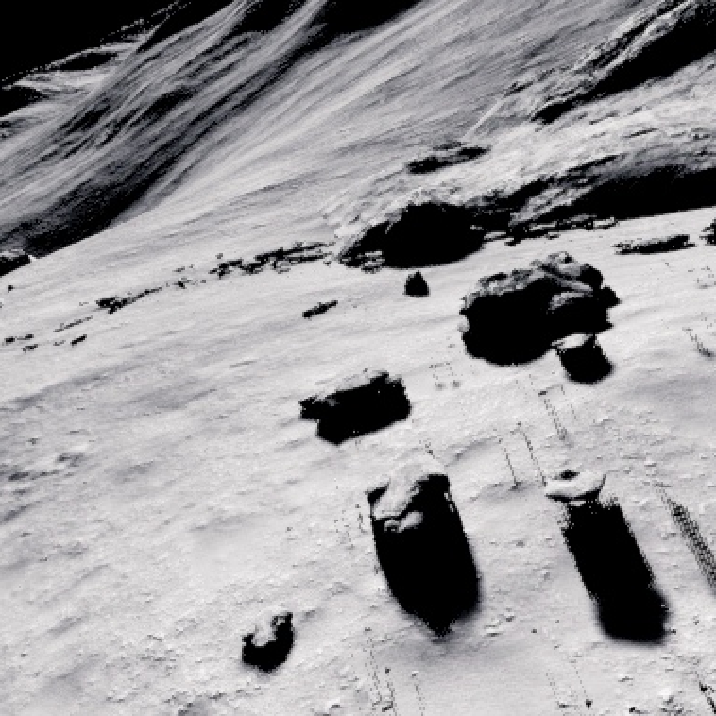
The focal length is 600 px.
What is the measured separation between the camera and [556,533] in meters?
5.43

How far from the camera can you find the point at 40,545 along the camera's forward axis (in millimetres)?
9952

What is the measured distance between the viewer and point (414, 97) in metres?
65.5

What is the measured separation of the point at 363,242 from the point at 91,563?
19.6 metres

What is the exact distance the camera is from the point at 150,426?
515 inches

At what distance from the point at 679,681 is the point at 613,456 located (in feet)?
8.52

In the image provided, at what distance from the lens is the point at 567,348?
792 cm

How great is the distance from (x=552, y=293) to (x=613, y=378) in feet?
9.52

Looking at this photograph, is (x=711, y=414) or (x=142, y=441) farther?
(x=142, y=441)

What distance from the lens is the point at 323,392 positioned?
10.5 metres

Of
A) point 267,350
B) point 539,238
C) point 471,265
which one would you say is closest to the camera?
point 267,350

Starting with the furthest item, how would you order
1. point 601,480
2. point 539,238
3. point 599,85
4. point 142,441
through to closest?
1. point 599,85
2. point 539,238
3. point 142,441
4. point 601,480

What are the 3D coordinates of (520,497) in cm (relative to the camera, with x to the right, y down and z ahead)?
(160, 141, 596)

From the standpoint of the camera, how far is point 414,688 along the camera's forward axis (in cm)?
441

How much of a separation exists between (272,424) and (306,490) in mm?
3019

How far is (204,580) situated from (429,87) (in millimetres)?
66835

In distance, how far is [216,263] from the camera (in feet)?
112

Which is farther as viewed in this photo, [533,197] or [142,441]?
[533,197]

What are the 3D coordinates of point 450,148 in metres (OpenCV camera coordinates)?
(5.55, -12.57, 39.53)

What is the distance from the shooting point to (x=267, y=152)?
76.9 meters

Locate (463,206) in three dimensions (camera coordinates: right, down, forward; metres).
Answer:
(4.12, -5.82, 25.28)

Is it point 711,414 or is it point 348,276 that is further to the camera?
point 348,276

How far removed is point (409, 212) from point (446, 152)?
17444 millimetres
